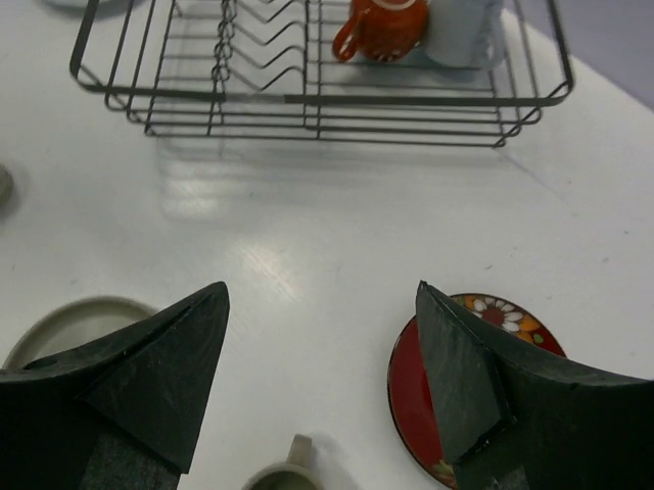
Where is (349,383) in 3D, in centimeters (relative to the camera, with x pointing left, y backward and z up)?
(-1.3, -34.4, -12.0)

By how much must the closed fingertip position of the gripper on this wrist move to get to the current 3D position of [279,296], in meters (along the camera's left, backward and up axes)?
(0.045, -0.218, -0.030)

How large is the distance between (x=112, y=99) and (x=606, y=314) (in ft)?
1.803

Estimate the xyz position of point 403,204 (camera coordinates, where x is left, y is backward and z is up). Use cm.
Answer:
(-6.9, -40.6, 3.9)

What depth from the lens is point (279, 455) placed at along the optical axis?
32.1 cm

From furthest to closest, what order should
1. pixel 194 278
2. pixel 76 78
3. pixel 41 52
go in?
pixel 41 52, pixel 194 278, pixel 76 78

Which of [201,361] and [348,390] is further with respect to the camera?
[348,390]

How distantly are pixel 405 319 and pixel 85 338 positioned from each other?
27.9 centimetres

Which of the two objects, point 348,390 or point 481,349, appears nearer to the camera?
point 481,349

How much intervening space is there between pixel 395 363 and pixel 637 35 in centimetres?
43.3

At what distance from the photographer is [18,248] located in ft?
1.219

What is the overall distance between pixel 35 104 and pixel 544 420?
54.0cm

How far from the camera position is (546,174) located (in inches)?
16.81

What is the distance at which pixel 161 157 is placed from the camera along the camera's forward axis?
412 millimetres

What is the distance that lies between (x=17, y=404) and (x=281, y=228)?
341 mm

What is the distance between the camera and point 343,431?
33.0 cm

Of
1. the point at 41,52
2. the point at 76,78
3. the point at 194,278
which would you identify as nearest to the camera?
the point at 76,78

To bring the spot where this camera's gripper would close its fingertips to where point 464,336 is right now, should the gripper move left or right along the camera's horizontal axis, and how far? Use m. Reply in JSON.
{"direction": "right", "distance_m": 0.035}

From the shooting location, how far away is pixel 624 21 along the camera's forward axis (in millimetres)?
427

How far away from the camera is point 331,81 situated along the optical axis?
1.485 feet

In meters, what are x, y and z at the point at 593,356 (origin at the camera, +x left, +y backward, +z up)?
(-0.235, -0.362, -0.104)

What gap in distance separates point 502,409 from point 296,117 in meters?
0.405

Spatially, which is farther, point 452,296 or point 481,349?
point 452,296

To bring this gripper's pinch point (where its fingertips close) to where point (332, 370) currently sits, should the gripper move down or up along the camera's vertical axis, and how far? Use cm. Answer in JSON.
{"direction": "down", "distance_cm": 9.1}

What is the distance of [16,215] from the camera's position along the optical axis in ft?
1.255

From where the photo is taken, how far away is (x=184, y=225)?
1.270 ft

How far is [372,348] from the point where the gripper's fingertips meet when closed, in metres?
0.222
